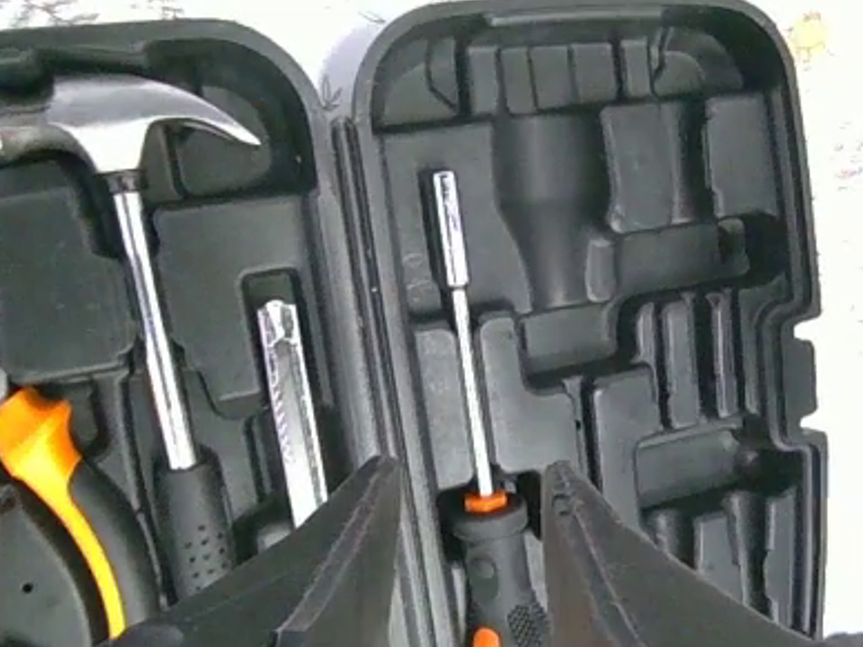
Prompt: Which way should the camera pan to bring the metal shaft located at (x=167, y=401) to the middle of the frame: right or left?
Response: left

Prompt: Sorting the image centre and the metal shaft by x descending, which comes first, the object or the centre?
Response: the centre

